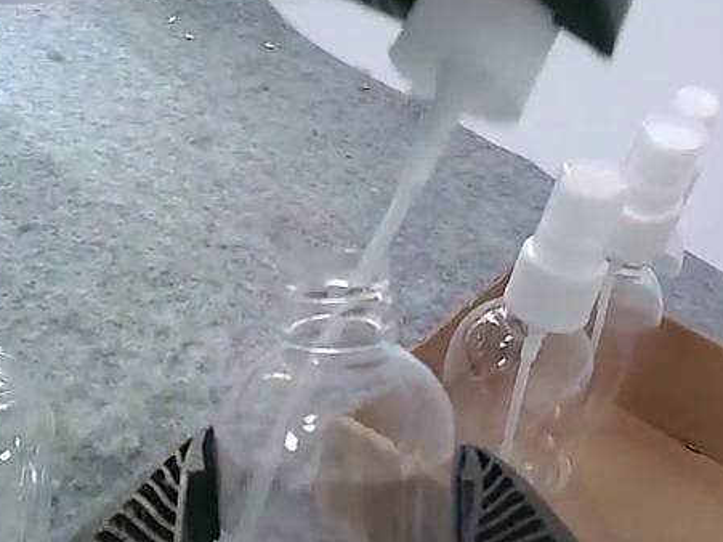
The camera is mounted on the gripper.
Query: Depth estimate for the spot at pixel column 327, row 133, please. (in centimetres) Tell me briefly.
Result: The camera sees the spot at pixel column 327, row 133 at a depth of 50.4 centimetres.
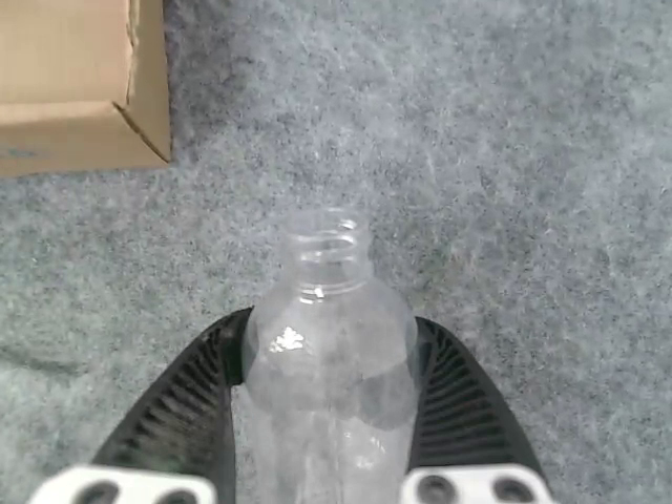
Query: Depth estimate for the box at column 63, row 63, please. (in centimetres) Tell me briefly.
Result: The camera sees the box at column 63, row 63 at a depth of 18.7 centimetres.
